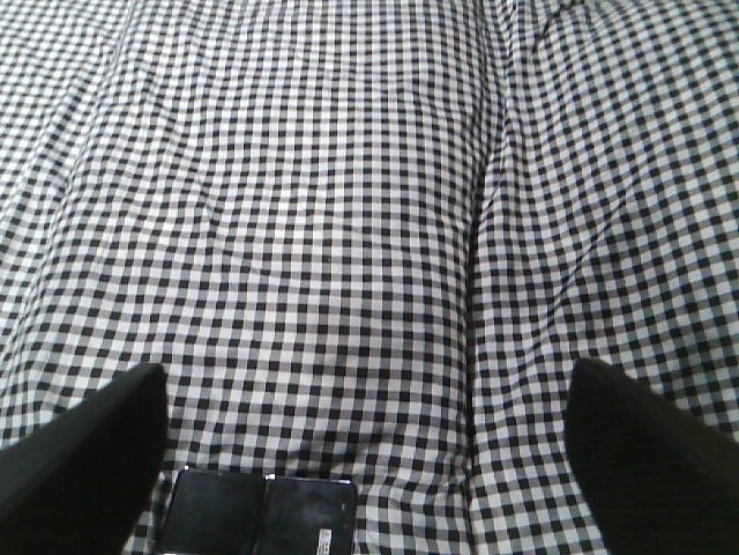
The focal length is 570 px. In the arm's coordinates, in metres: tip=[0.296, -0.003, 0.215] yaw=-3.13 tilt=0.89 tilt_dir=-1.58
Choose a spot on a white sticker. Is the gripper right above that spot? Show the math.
White sticker: pixel (325, 537)
Where the gripper would land: (349, 542)
Error right in the picture ≈ -0.022 m
Error up in the picture ≈ 0.005 m
Picture right, in the arm's axes = (cos(yaw), sin(yaw)) = (cos(-3.13), sin(-3.13)) = (-1.000, -0.012)
Picture up, in the arm's axes = (-sin(yaw), cos(yaw)) = (0.012, -1.000)
Move = error right × picture right + error up × picture up = -0.022 × (-1.000, -0.012) + 0.005 × (0.012, -1.000) = (0.022, -0.005) m
New position = tip + move = (0.296, -0.003) + (0.022, -0.005) = (0.318, -0.008) m
Length of the move = √(0.022² + (-0.005)²) = 0.023 m
Lined up (within 0.02 m)? 0.023 ≥ 0.02, so no
